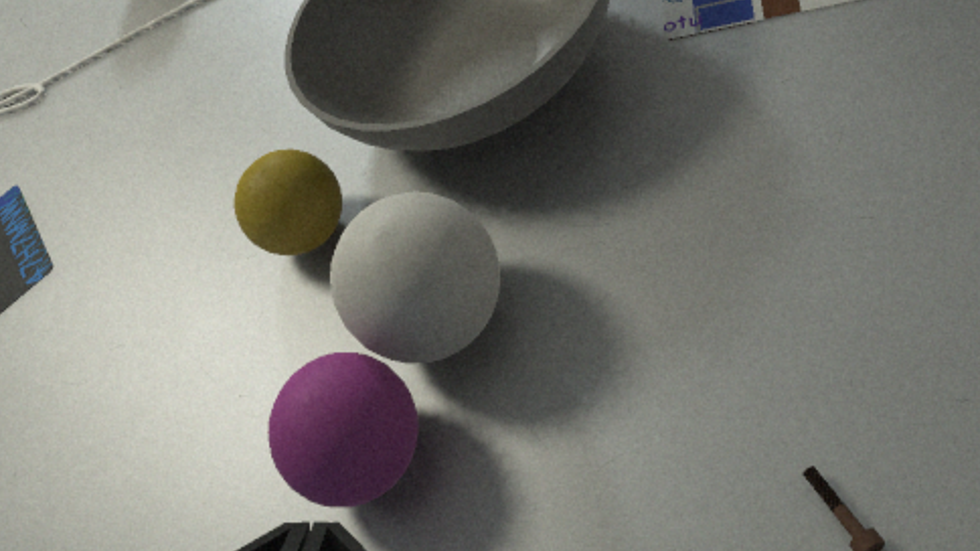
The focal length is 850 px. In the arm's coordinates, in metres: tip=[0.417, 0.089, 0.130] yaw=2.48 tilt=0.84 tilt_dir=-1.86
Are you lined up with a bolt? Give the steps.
Bolt: pixel (859, 535)
Going straight down, the gripper lands: below the image
Gap right in the image ≈ 0.089 m
Gap up in the image ≈ 0.021 m
Image right, in the arm's axes = (cos(yaw), sin(yaw)) = (cos(2.48), sin(2.48)) = (-0.789, 0.614)
Image up, in the arm's axes = (-sin(yaw), cos(yaw)) = (-0.614, -0.789)
Move = gap right * image right + gap up * image up = 0.089 * (-0.789, 0.614) + 0.021 * (-0.614, -0.789) = (-0.083, 0.038) m
Target = tip + move = (0.417, 0.089) + (-0.083, 0.038) = (0.334, 0.127) m
Distance to move = sqrt((-0.083)^2 + 0.038^2) = 0.091 m
Lined up (within 0.02 m)? 0.091 >= 0.02, so no
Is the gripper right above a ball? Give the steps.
Ball: pixel (343, 430)
Going straight down, the gripper lands: below the image
Gap right in the image ≈ -0.040 m
Gap up in the image ≈ 0.056 m
Image right, in the arm's axes = (cos(yaw), sin(yaw)) = (cos(2.48), sin(2.48)) = (-0.789, 0.614)
Image up, in the arm's axes = (-sin(yaw), cos(yaw)) = (-0.614, -0.789)
Move = gap right * image right + gap up * image up = -0.040 * (-0.789, 0.614) + 0.056 * (-0.614, -0.789) = (-0.003, -0.069) m
Target = tip + move = (0.417, 0.089) + (-0.003, -0.069) = (0.414, 0.020) m
Distance to move = sqrt((-0.003)^2 + (-0.069)^2) = 0.069 m
Lined up (within 0.02 m)? 0.069 >= 0.02, so no
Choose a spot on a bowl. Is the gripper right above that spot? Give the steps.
Bowl: pixel (454, 15)
Going straight down, the gripper lands: below the image
Gap right in the image ≈ -0.020 m
Gap up in the image ≈ 0.271 m
Image right, in the arm's axes = (cos(yaw), sin(yaw)) = (cos(2.48), sin(2.48)) = (-0.789, 0.614)
Image up, in the arm's axes = (-sin(yaw), cos(yaw)) = (-0.614, -0.789)
Move = gap right * image right + gap up * image up = -0.020 * (-0.789, 0.614) + 0.271 * (-0.614, -0.789) = (-0.151, -0.226) m
Target = tip + move = (0.417, 0.089) + (-0.151, -0.226) = (0.266, -0.137) m
Distance to move = sqrt((-0.151)^2 + (-0.226)^2) = 0.272 m
Lined up (within 0.02 m)? 0.272 >= 0.02, so no
